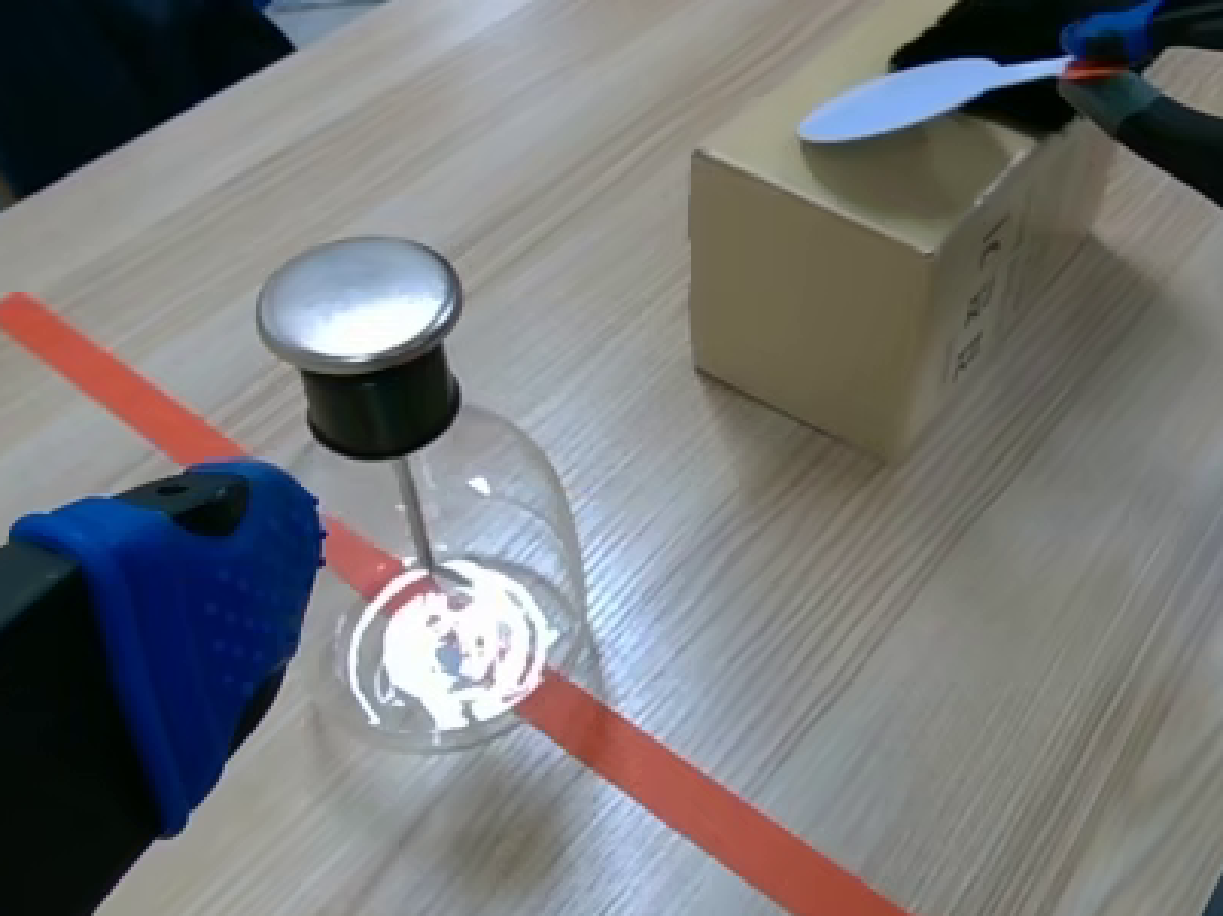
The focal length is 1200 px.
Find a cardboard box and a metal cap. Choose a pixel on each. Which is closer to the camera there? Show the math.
Cardboard box: pixel (862, 272), depth ≈ 39.9 cm
Metal cap: pixel (348, 308), depth ≈ 28.6 cm
Compare the depths: 28.6 < 39.9
Answer: metal cap
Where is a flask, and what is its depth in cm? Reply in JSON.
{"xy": [479, 607], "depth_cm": 34.1}
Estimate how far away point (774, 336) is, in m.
0.446
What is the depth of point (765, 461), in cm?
45.7
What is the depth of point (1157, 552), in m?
0.425
